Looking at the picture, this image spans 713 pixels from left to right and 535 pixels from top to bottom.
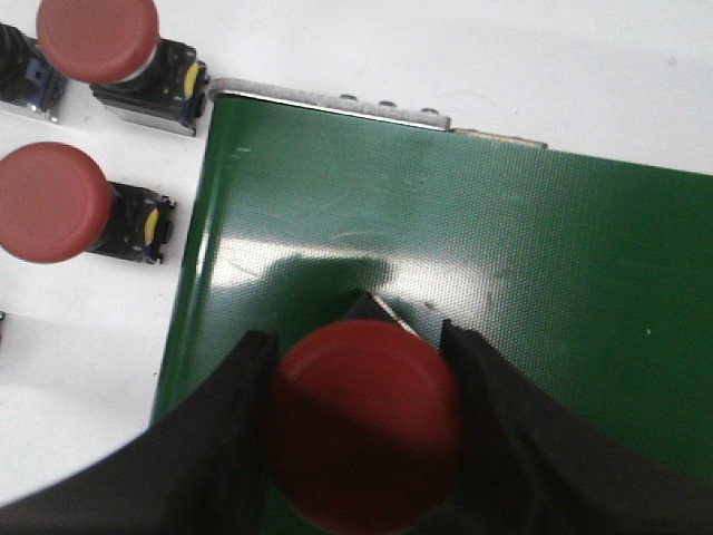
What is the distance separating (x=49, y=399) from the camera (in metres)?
0.237

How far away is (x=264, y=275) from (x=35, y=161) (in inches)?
3.09

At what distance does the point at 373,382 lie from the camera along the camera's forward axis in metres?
0.102

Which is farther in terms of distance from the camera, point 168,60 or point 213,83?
point 168,60

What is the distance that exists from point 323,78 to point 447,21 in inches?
2.50

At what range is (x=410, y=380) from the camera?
10.3cm

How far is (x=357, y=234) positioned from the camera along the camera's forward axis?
0.578ft

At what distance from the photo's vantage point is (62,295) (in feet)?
0.791

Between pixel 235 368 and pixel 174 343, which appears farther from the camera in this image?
pixel 174 343

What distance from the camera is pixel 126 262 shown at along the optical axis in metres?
0.243

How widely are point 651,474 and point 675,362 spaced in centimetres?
12.4

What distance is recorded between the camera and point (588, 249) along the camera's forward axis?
177 mm

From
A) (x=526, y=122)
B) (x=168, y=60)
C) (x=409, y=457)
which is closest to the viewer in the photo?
(x=409, y=457)

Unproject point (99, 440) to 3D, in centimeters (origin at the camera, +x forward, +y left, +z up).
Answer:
(23.7, 11.1, -8.5)

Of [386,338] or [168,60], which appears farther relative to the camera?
[168,60]

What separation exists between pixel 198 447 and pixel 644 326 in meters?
0.151

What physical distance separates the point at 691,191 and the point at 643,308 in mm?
41

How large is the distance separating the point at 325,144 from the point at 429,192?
3.7 cm

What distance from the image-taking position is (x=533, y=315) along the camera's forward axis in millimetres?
175

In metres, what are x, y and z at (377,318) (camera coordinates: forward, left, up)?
(0.146, -0.005, -0.020)

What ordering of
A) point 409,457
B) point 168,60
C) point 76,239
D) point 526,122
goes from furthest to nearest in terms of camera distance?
point 526,122, point 168,60, point 76,239, point 409,457

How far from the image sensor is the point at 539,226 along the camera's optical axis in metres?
0.177

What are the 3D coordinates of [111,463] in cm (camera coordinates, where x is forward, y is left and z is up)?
(7.0, 3.1, -2.8)
